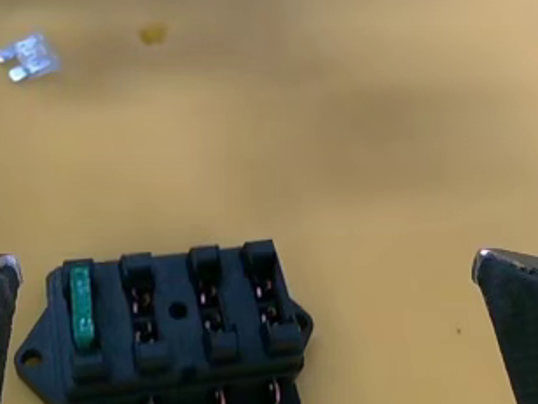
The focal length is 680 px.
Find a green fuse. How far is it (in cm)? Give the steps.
Location: (82, 305)
Opposite edges: (79, 265), (84, 349)
Span in pixels = √((84 − 79)² + (349 − 265)²) = 84 px
True span ≈ 2.1 cm
Depth = focal length × true span / span in pixels = 680 × 2.1 / 84 = 17.0 cm
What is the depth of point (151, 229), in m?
0.210
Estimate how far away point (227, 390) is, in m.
0.177
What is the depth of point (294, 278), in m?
0.208
